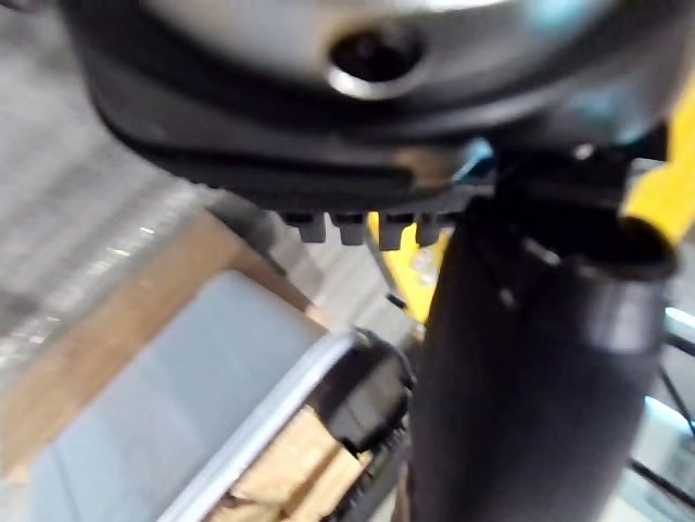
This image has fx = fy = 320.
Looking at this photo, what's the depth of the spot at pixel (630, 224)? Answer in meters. Approx. 0.044 m
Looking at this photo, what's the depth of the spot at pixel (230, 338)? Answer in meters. Approx. 0.446 m
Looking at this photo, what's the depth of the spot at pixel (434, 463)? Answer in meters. Approx. 0.064 m
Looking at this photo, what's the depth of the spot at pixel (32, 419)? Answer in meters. Approx. 0.546 m
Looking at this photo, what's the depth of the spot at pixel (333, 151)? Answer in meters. Approx. 0.046 m
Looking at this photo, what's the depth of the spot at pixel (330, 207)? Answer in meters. Approx. 0.060 m
